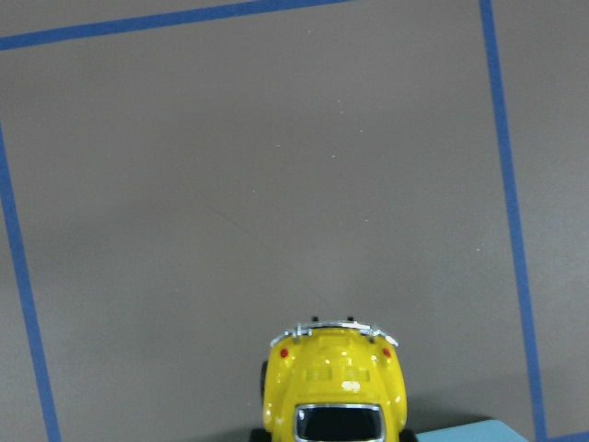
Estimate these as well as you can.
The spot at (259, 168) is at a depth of 13.3 in.
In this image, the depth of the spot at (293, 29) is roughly 13.1 in.
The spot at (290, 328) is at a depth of 13.5 in.
